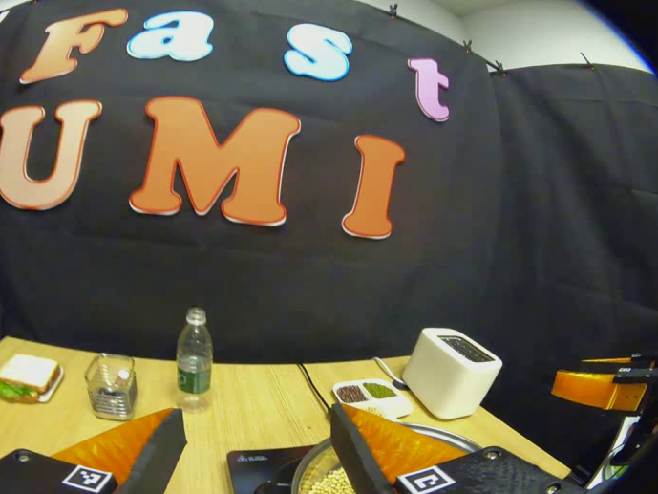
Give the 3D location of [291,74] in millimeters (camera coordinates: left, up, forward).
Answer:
(63, 487, 643)

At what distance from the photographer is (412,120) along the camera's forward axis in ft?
2.584

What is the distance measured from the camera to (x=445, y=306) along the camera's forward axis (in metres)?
0.972

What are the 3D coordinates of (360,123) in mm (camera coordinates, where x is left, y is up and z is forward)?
(-97, 359, 734)

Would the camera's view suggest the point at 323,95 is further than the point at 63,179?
Yes

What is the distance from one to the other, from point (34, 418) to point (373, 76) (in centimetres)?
115.8

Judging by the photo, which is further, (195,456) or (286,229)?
(286,229)

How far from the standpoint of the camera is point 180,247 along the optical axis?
64.1 centimetres

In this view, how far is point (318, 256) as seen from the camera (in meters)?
0.766

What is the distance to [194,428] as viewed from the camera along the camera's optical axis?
0.388m

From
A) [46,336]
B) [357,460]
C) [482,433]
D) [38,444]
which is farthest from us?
[46,336]

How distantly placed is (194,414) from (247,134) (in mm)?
668

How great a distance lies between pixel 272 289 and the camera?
74.2 centimetres

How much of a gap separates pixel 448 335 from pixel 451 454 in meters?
0.605

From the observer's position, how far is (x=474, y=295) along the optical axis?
40.13 inches

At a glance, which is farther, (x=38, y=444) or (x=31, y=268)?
(x=31, y=268)

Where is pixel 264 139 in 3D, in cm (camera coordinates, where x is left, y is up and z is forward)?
(13.7, 28.4, 65.3)

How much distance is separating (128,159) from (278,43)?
49.9 centimetres

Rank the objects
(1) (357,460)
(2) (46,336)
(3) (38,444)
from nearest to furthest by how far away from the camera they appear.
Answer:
1. (1) (357,460)
2. (3) (38,444)
3. (2) (46,336)

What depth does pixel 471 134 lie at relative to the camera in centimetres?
88.5

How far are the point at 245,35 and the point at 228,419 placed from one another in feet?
3.179

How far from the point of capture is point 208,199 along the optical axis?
0.643m

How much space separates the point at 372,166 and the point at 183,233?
1.662ft
